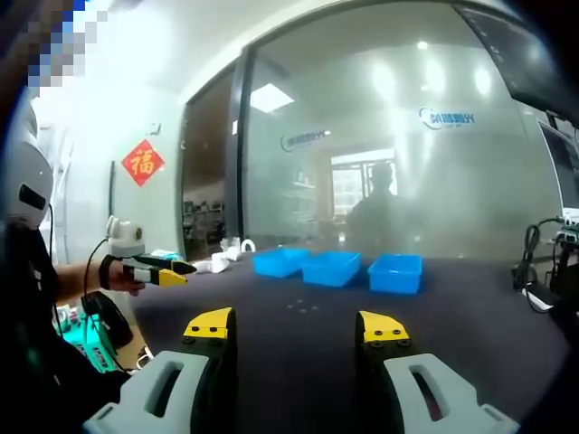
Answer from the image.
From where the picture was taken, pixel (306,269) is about 19 inches away.
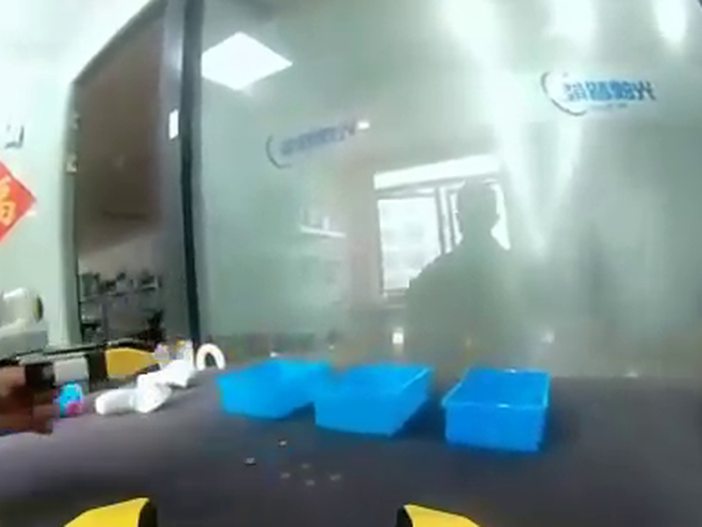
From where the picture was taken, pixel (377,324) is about 31 inches away.
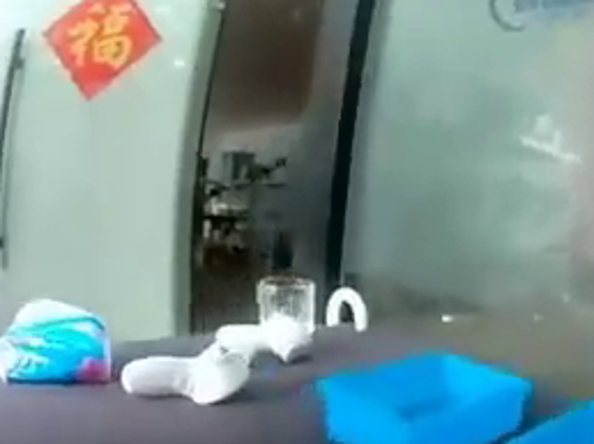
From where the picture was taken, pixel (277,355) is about 24 inches away.
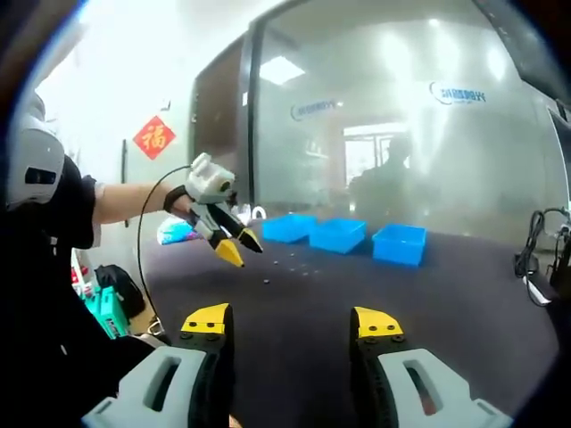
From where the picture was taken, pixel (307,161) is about 32 inches away.
